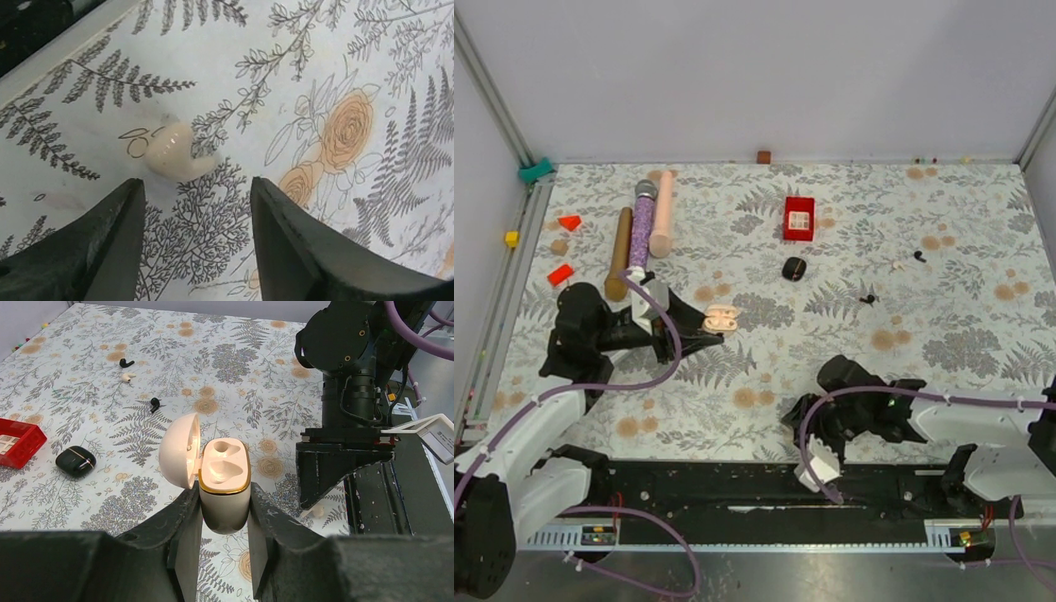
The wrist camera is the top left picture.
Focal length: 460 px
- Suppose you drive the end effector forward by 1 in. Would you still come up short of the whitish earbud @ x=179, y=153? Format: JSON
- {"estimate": false}
